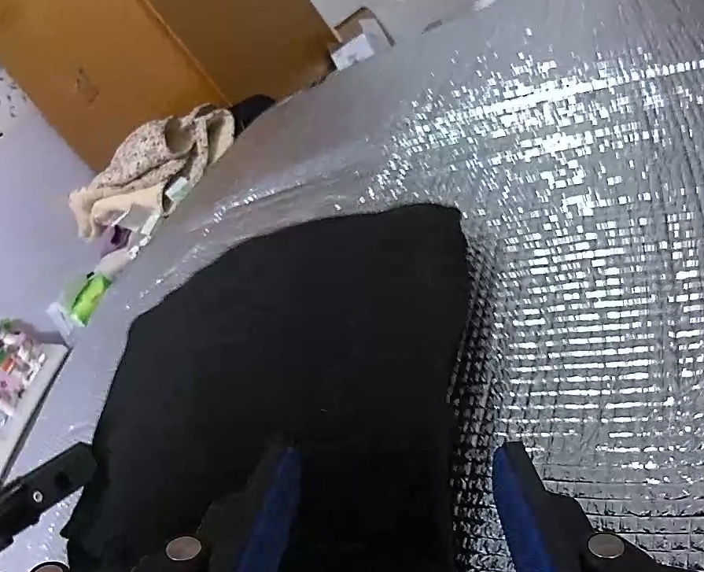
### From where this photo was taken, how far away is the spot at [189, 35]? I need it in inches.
Estimated at 42 inches.

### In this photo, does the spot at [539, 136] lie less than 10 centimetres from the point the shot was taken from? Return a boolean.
false

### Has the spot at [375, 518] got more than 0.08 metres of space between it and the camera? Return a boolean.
true

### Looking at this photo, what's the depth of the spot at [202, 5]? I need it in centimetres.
Estimated at 110 centimetres.

